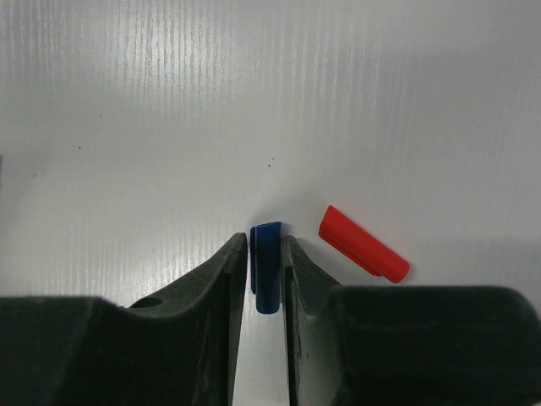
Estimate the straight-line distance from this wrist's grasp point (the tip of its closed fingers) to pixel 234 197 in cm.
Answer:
2.5

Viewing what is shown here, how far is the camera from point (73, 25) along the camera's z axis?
15.7cm

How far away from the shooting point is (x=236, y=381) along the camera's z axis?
0.167 meters

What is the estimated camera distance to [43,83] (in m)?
0.164

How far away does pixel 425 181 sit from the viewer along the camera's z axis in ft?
0.451

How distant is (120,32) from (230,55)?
0.181ft

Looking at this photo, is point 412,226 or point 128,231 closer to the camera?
point 412,226

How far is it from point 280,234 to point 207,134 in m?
0.057

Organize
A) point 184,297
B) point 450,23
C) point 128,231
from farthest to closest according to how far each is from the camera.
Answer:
point 128,231
point 450,23
point 184,297

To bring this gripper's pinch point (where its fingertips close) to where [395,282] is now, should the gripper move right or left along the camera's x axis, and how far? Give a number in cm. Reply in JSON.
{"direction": "right", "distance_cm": 5.2}

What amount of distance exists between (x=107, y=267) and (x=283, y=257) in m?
0.106

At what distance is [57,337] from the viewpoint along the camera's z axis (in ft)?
0.104

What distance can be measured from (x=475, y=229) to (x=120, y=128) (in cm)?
16.6

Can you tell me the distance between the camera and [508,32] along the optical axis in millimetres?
125

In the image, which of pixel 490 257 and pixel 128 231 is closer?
pixel 490 257

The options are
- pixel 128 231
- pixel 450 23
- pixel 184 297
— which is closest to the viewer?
pixel 184 297

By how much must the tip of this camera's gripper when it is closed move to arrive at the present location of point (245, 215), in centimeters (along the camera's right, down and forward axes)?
(-1.1, -1.0, 0.4)

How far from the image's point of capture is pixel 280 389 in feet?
0.534

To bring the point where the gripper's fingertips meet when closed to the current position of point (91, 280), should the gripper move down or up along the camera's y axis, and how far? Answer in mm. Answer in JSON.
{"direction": "down", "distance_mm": 25}

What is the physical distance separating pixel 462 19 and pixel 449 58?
0.015m

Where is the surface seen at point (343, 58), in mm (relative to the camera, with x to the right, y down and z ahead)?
(28, -59, 137)

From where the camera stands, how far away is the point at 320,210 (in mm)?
147

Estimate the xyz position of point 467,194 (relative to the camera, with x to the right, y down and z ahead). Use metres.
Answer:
(0.078, -0.002, 0.135)

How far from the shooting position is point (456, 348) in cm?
3.1

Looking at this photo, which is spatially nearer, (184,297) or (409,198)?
(184,297)

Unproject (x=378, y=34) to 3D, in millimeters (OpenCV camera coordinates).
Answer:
(41, -67, 133)
